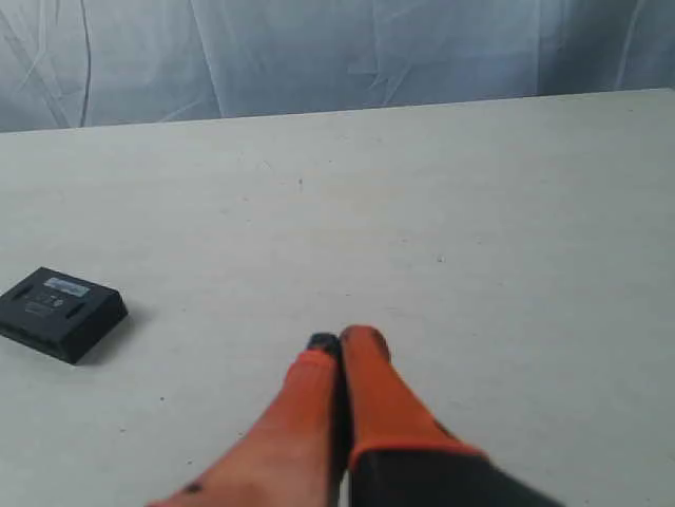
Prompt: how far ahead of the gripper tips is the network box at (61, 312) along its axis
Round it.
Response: 9 in

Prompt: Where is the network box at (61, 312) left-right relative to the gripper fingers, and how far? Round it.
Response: Left: 7 in

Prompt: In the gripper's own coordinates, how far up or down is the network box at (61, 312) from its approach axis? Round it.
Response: Down: 4 in

